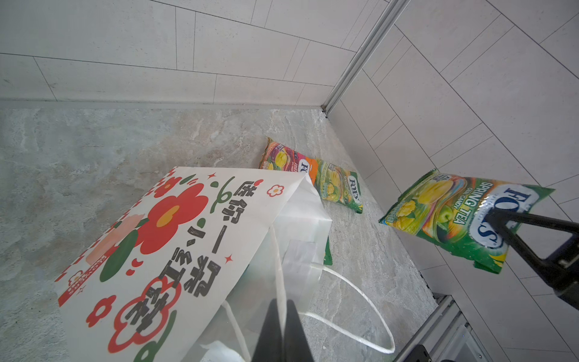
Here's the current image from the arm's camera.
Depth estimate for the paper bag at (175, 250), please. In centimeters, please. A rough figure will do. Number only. 15
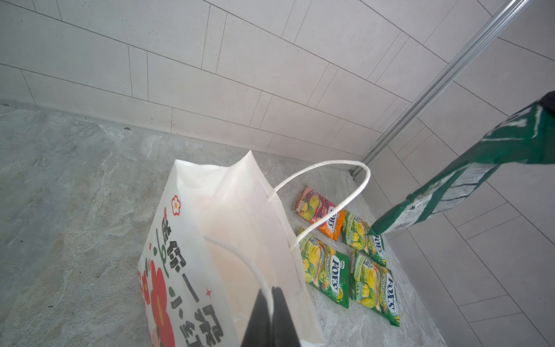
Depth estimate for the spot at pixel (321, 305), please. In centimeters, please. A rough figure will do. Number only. 46
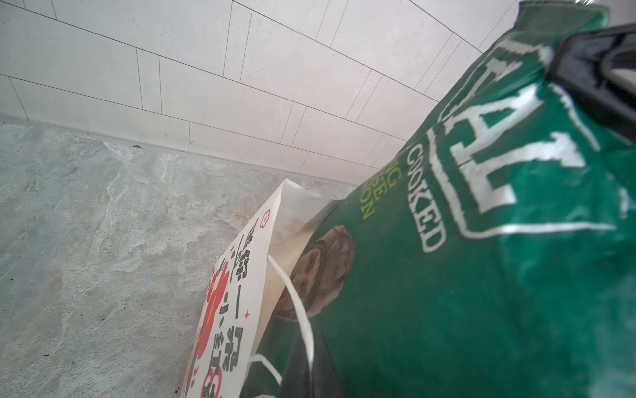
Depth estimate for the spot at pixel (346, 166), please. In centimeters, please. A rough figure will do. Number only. 78
